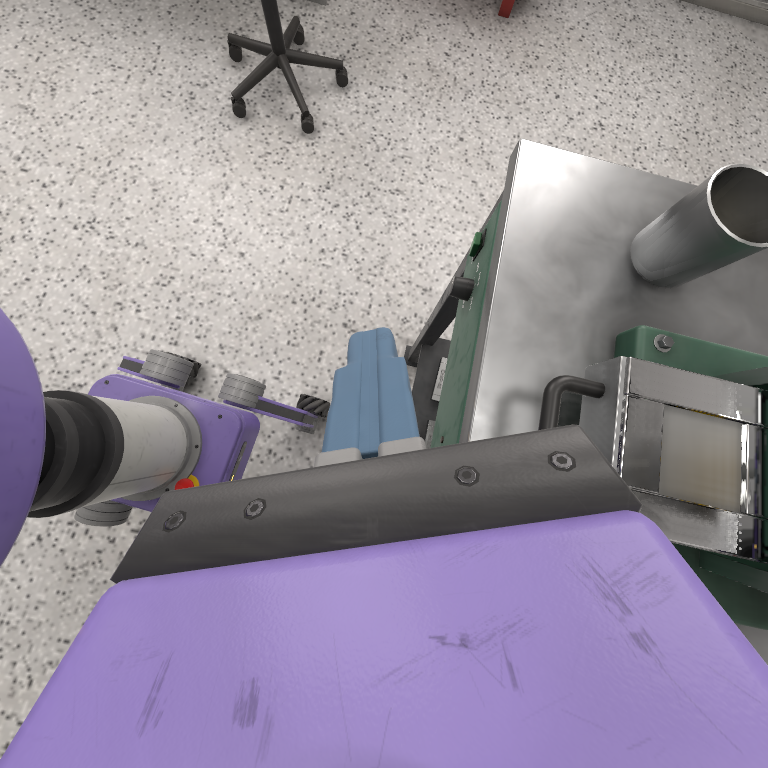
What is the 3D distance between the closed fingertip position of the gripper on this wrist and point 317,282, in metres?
1.04

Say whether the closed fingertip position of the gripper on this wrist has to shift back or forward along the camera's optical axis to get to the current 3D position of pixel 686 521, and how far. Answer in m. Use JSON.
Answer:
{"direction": "forward", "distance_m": 0.045}

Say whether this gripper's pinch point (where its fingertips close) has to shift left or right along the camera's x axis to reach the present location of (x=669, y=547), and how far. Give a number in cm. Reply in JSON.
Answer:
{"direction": "right", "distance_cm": 4.4}

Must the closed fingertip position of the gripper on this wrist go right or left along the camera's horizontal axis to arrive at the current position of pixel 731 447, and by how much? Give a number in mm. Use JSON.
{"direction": "right", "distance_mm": 241}

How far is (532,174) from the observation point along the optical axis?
1.045 ft

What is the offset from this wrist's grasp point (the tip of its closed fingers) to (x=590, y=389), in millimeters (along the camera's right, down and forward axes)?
(153, 18, 73)

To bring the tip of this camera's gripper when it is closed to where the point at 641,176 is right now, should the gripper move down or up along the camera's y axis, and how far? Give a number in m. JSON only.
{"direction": "up", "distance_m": 0.204}

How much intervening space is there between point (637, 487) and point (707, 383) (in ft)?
0.30

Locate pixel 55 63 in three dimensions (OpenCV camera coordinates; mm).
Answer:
(-1230, -1200, 1170)

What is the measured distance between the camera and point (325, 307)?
1.09 meters

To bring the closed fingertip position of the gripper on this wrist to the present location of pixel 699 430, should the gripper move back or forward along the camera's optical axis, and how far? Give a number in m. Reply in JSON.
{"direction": "forward", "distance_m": 0.060}

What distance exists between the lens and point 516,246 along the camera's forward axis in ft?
0.99

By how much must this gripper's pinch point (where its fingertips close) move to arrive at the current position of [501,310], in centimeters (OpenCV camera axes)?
(11.3, -5.4, 13.8)

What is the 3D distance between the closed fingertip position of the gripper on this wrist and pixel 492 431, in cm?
16.4

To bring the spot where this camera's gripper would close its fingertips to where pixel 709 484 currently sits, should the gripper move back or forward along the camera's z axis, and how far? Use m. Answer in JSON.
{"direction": "forward", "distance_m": 0.055}

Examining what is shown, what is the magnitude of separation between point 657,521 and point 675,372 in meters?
0.10

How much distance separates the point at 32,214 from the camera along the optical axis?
106.8cm

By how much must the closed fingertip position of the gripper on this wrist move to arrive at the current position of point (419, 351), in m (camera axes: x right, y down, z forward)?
(0.111, -0.084, 0.794)

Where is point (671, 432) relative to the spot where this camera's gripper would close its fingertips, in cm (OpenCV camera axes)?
(19.8, 4.7, 5.9)

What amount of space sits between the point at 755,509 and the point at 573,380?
0.14 meters
